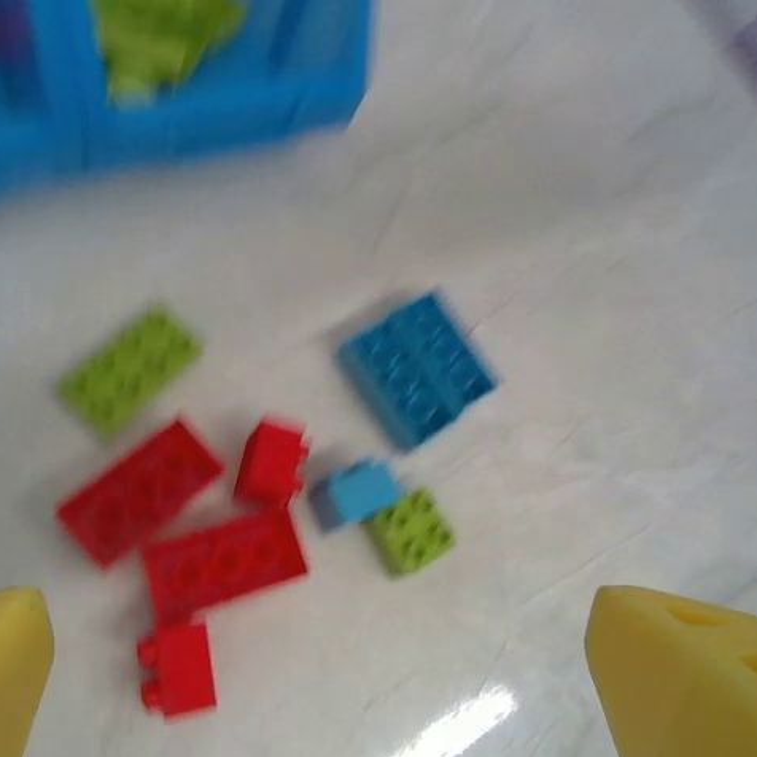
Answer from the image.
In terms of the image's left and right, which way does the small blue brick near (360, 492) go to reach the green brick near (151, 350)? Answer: Left
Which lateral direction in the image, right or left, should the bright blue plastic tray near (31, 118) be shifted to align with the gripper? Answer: Right
